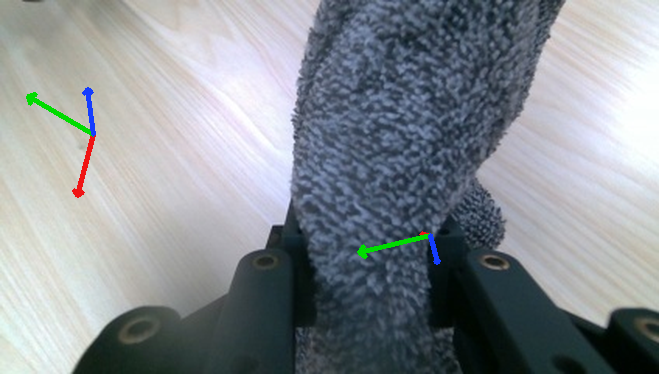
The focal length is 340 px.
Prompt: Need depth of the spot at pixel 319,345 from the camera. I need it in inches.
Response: 3.1

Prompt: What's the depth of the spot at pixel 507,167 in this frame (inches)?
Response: 7.3

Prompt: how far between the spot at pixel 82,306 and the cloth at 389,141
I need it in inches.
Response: 6.7

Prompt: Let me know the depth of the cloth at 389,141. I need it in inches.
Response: 2.9

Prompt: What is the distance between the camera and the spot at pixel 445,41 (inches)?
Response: 2.8

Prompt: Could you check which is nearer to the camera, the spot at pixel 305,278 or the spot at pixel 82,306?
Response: spot at pixel 305,278

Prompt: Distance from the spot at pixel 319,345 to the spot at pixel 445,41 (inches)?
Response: 2.8

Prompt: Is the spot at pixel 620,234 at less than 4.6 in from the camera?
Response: No.

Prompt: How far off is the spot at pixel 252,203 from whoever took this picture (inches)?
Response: 7.0

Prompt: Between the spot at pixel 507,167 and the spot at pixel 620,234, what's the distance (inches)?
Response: 2.5

